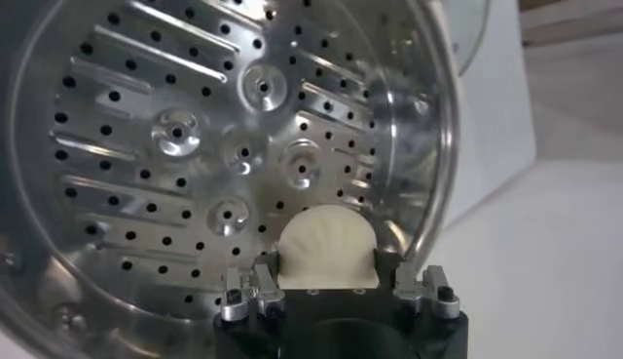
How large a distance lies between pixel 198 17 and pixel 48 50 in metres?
0.089

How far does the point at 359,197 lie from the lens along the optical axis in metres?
0.298

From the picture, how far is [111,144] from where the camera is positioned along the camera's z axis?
0.701 feet

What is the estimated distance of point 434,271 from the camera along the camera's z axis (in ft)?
0.587

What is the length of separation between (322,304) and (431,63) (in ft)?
0.575

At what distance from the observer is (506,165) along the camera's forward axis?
0.591 metres

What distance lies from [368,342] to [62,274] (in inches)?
8.33

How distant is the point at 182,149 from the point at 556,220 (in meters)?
0.561

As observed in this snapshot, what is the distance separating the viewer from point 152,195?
23.2 centimetres

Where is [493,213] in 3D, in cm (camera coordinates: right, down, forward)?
(32.0, 4.9, 57.1)

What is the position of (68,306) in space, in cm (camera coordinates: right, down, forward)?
(-16.4, 8.1, 21.2)

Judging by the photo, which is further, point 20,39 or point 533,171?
point 533,171

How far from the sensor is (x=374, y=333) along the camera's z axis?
13.1cm

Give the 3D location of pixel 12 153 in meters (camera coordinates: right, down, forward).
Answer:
(-0.180, -0.019, 0.190)

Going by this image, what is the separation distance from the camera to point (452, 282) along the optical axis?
0.479 m

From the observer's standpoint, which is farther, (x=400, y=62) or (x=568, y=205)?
(x=568, y=205)

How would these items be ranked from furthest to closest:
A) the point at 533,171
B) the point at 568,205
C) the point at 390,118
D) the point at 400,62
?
the point at 533,171 → the point at 568,205 → the point at 390,118 → the point at 400,62

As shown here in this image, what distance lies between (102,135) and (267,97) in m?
0.116

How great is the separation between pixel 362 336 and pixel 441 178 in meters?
0.159

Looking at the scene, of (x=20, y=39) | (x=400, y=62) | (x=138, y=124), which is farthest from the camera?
(x=400, y=62)

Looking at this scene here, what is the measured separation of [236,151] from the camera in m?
0.247

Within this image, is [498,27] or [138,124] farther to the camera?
[498,27]

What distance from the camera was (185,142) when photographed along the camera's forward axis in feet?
0.761
